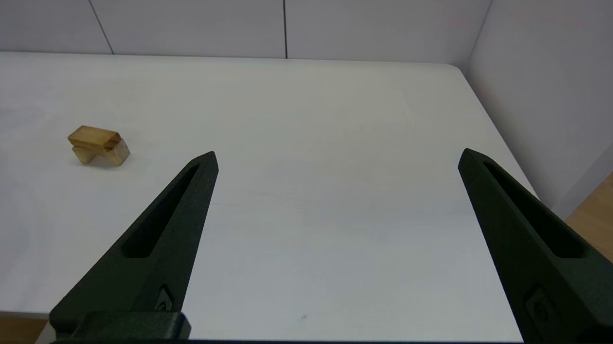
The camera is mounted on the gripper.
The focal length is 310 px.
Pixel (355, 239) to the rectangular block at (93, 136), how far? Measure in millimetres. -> Estimated: 372 millimetres.
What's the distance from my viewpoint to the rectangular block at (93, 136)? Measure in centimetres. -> That's 42.5 centimetres.
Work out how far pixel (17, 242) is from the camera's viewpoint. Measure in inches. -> Its depth is about 13.6 inches.
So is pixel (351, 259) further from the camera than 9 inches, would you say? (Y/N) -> Y
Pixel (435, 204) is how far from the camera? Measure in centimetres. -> It's roughly 38.2 centimetres from the lens.
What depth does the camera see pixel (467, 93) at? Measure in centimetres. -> It's about 58.3 centimetres away.
